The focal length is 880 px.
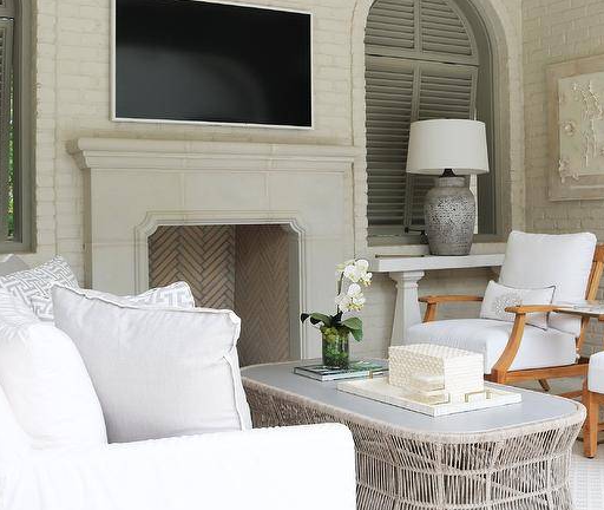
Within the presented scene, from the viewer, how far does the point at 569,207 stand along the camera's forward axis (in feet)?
20.2

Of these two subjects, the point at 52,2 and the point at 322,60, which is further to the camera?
the point at 322,60

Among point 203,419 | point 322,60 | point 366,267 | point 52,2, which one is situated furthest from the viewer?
point 322,60

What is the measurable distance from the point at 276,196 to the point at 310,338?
0.89 metres

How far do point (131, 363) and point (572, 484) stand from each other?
86.5 inches

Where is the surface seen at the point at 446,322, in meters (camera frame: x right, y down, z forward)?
(0.79, 0.37, 4.86)

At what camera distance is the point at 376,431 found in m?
2.93

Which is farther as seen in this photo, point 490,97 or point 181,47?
point 490,97

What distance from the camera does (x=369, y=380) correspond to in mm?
3460

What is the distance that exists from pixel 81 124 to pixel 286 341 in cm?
184

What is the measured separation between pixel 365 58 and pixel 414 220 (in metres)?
1.21

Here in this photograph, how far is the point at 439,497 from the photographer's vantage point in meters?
2.82

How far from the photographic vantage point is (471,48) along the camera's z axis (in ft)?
21.5

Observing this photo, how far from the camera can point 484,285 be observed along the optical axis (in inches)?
254

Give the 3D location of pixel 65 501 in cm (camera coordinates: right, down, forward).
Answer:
(-44, 45, 165)

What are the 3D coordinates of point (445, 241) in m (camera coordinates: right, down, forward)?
(0.95, -0.09, 5.84)

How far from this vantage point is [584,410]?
3.02 metres

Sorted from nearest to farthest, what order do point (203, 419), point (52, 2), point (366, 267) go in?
point (203, 419)
point (366, 267)
point (52, 2)

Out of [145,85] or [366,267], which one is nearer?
[366,267]

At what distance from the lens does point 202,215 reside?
16.5 ft

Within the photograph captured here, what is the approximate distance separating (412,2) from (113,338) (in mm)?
4830

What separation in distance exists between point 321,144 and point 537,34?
196cm

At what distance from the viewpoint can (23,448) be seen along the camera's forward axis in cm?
164
